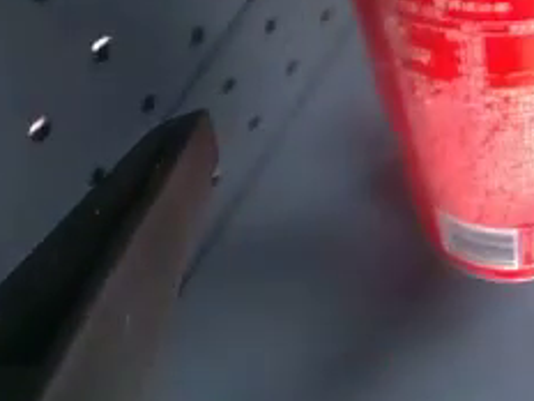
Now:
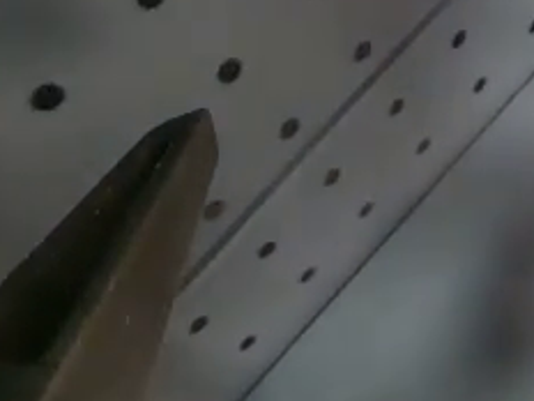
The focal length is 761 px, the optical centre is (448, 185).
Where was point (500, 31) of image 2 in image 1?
[223, 132]
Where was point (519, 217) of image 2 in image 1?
[270, 286]
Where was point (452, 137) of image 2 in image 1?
[199, 229]
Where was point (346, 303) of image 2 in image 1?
hidden
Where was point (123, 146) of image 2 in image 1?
out of view
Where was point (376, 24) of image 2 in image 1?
[106, 151]
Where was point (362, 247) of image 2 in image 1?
hidden
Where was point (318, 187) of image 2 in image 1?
hidden
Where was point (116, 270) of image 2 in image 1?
on the gripper
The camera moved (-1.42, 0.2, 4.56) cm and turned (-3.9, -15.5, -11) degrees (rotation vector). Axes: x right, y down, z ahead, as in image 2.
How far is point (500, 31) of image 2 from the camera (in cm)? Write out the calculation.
Match in image 1: (223, 132)
Lens distortion: small
With the camera's turn undone = (223, 132) rotated by (3.9, 15.5, 11) degrees = (452, 61)
Shift in x = 452 − 500 = -48 px
Pixels from centre = 452 − 448 = 4 px
Depth = (focal length × move right − pixels from centre × move ahead) ÷ shift = (761 × (-1.42) − 4 × 4.56) ÷ (-48) = (-1080.62 − 18.24) ÷ (-48) = -1098.86 ÷ (-48) = 22.9 cm
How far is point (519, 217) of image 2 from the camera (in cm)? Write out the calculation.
Match in image 1: (270, 286)
Lens distortion: small
With the camera's turn undone = (270, 286) rotated by (3.9, 15.5, 11) degrees = (468, 216)
Shift in x = 468 − 519 = -51 px
Pixels from centre = 468 − 448 = 20 px
Depth = (focal length × move right − pixels from centre × move ahead) ÷ shift = (761 × (-1.42) − 20 × 4.56) ÷ (-51) = (-1080.62 − 91.2) ÷ (-51) = -1171.82 ÷ (-51) = 23.0 cm
